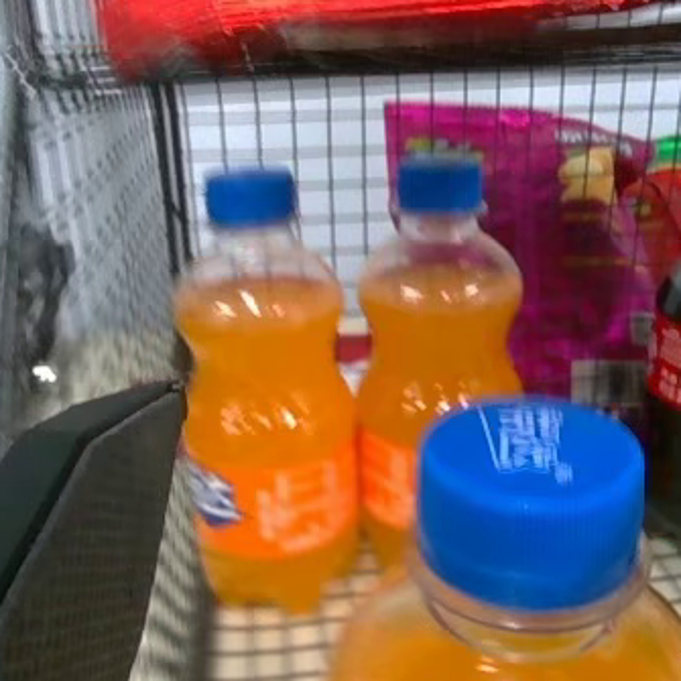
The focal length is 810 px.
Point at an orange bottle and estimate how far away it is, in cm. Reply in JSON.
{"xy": [440, 287], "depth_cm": 27.2}
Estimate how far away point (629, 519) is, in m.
0.10
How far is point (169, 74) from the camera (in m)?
0.12
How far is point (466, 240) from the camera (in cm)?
27.9
